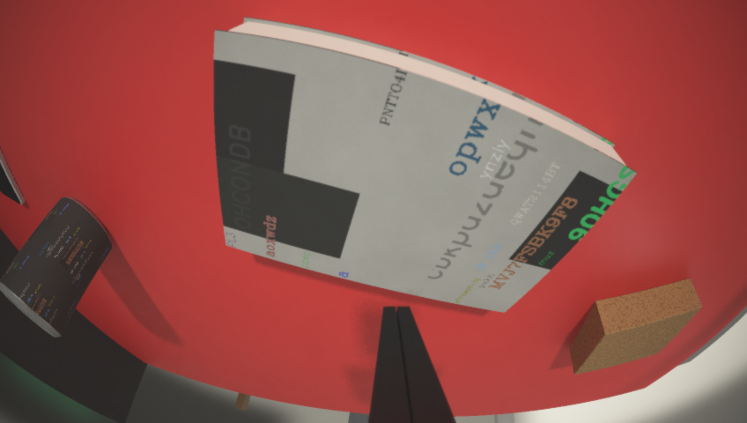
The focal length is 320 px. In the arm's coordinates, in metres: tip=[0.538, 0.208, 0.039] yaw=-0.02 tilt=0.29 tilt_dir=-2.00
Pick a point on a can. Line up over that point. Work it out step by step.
Can: at (57, 264)
Spot straight below the gripper: (401, 229)
Gap right in the image ≈ -0.260 m
Gap up in the image ≈ -0.044 m
Image right, in the arm's axes = (cos(yaw), sin(yaw)) = (cos(-0.02), sin(-0.02)) = (1.000, -0.020)
Image up, in the arm's axes = (-sin(yaw), cos(yaw)) = (0.020, 1.000)
Move = gap right · image right + gap up · image up = -0.260 · (1.000, -0.020) + (-0.044) · (0.020, 1.000) = (-0.261, -0.039) m
Goal = tip + move = (0.538, 0.208) + (-0.261, -0.039) = (0.277, 0.169) m
Length of the move = √((-0.261)² + (-0.039)²) = 0.264 m
Lined up already (within 0.02 m)? 0.264 ≥ 0.02, so no
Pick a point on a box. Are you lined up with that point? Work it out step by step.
Box: at (632, 325)
Spot straight below the gripper: (401, 229)
Gap right in the image ≈ 0.193 m
Gap up in the image ≈ -0.082 m
Image right, in the arm's axes = (cos(yaw), sin(yaw)) = (cos(-0.02), sin(-0.02)) = (1.000, -0.020)
Image up, in the arm's axes = (-sin(yaw), cos(yaw)) = (0.020, 1.000)
Move = gap right · image right + gap up · image up = 0.193 · (1.000, -0.020) + (-0.082) · (0.020, 1.000) = (0.191, -0.086) m
Goal = tip + move = (0.538, 0.208) + (0.191, -0.086) = (0.729, 0.122) m
Length of the move = √(0.191² + (-0.086)²) = 0.209 m
Lined up (within 0.02 m)? 0.209 ≥ 0.02, so no
